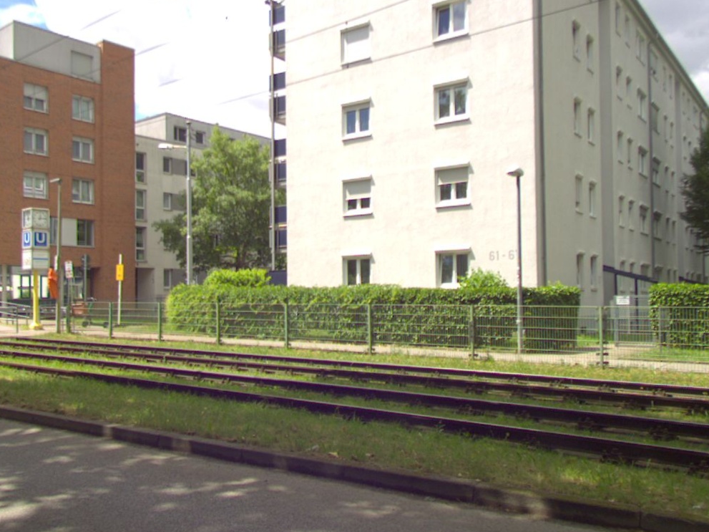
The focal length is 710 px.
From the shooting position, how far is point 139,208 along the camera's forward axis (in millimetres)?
52484

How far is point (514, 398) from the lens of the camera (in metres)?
10.3

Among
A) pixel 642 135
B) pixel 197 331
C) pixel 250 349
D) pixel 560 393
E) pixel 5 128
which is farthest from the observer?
pixel 5 128

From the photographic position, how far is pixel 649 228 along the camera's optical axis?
36942mm

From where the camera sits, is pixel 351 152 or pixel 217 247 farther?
pixel 217 247

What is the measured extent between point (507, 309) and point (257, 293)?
7.53 meters

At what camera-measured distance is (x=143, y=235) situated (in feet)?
173

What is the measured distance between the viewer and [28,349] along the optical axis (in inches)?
730

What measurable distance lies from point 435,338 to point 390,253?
8430 millimetres

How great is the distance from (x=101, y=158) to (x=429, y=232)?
3163 cm

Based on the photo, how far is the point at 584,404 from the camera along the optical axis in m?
9.62

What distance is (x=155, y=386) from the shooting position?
10.9 metres

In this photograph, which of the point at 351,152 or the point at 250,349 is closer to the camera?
the point at 250,349

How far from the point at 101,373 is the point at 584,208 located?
19.8 metres

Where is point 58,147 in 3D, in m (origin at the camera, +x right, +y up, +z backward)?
(-19.65, 7.65, -45.74)

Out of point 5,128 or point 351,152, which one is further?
point 5,128

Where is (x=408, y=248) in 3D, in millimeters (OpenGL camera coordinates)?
(1790, 573, -25045)

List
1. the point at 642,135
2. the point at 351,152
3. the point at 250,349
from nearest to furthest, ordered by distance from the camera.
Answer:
the point at 250,349, the point at 351,152, the point at 642,135

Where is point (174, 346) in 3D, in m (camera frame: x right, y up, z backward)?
(-4.90, -2.12, -18.91)

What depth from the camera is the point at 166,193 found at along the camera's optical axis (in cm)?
5445

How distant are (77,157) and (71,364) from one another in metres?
36.5

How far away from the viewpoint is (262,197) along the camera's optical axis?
46.5 m

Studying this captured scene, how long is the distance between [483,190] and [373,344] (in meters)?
9.48
